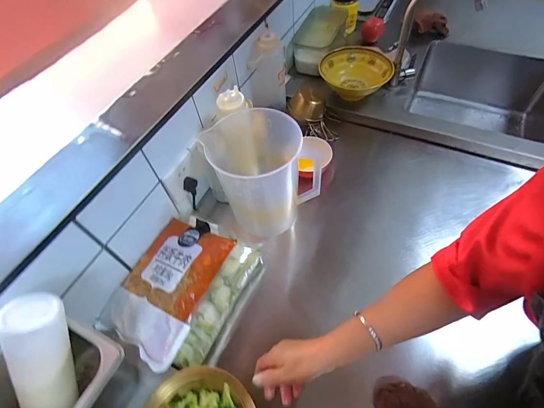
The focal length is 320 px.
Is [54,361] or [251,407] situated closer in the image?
[54,361]

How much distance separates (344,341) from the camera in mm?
425

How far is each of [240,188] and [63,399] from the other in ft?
1.259

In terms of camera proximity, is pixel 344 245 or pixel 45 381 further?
pixel 344 245

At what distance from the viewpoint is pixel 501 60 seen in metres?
1.030

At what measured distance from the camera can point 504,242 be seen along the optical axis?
0.310 meters

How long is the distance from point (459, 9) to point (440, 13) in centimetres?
7.1

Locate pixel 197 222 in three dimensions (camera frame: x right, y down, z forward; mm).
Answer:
(-151, 37, 641)

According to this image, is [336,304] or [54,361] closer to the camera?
[54,361]

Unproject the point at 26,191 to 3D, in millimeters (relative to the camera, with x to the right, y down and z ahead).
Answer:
(-372, -20, 483)

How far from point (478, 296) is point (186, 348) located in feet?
1.437

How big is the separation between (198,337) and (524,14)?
4.481 feet

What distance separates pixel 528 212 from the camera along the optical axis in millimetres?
281

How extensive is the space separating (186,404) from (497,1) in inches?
54.69

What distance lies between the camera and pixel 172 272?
22.15 inches

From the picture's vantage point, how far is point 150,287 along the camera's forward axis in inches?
22.28

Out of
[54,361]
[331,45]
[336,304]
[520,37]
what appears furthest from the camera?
[520,37]

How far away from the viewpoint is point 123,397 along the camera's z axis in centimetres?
49.4

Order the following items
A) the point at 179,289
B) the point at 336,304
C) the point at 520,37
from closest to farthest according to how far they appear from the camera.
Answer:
the point at 179,289
the point at 336,304
the point at 520,37

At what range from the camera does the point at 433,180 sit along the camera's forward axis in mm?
725

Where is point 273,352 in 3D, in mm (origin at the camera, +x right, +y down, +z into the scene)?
(2, 217, 464)

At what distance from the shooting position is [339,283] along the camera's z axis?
0.631 meters

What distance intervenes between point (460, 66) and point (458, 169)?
0.515 meters
